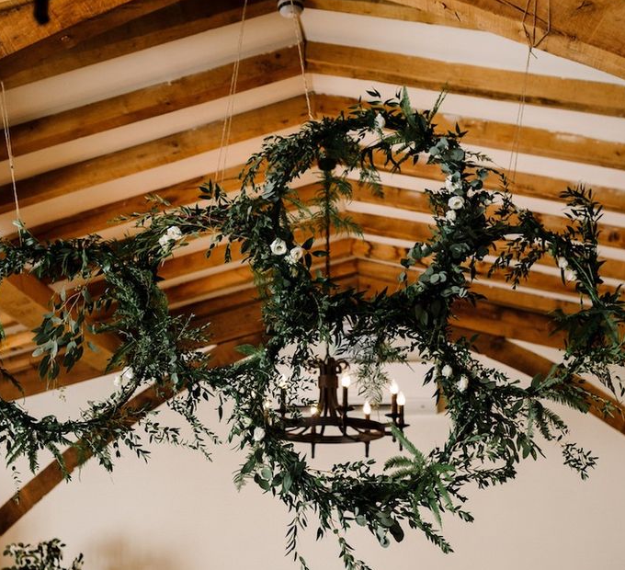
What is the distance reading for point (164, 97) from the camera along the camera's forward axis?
429cm

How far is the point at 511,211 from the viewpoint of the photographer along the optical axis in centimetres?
234

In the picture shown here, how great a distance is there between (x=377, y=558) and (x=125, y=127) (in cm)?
436

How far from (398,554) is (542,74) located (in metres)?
4.62

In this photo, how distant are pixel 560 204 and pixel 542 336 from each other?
2.16 metres

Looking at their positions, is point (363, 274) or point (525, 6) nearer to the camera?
point (525, 6)

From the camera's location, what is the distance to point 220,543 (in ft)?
24.3

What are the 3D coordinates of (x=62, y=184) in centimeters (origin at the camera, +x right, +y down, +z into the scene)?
(-134, -54, 467)

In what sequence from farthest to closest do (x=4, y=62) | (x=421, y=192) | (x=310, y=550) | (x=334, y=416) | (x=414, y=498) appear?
1. (x=310, y=550)
2. (x=421, y=192)
3. (x=334, y=416)
4. (x=4, y=62)
5. (x=414, y=498)

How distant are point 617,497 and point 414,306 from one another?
220 inches

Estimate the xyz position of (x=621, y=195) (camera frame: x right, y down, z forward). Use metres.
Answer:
(1.68, -0.49, 4.76)

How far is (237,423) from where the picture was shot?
217 centimetres

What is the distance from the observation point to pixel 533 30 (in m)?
2.64

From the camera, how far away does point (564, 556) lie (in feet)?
23.2

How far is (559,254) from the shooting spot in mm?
2284

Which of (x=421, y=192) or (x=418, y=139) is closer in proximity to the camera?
(x=418, y=139)

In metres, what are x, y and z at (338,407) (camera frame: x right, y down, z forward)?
(0.12, 0.56, 3.95)

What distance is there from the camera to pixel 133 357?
2.30 meters

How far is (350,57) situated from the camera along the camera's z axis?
4.35 m

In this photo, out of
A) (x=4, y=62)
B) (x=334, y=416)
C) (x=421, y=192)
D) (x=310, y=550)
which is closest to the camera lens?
(x=4, y=62)

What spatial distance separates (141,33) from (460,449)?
246 centimetres

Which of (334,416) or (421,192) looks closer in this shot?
(334,416)

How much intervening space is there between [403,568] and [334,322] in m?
5.52
